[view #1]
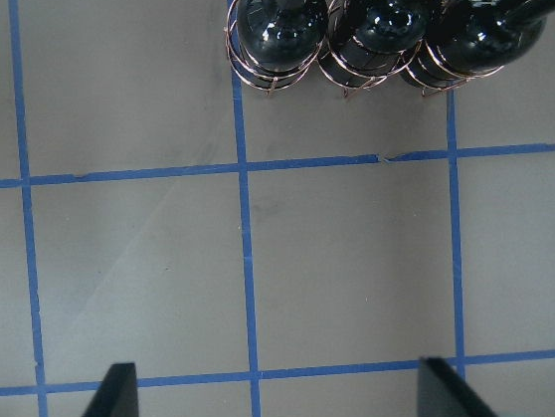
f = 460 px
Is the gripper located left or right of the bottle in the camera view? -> Left.
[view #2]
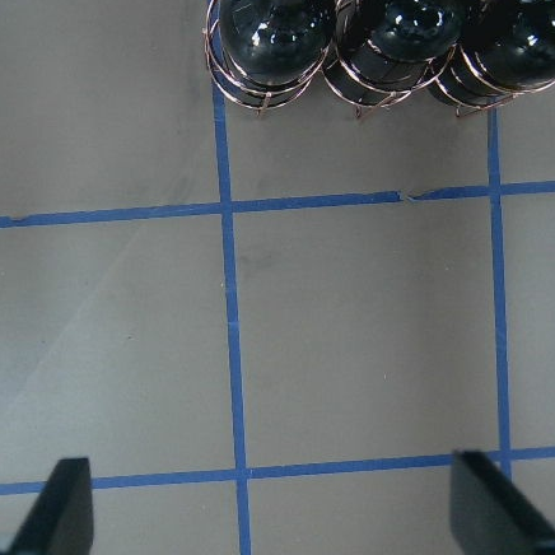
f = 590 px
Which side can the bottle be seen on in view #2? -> Right.
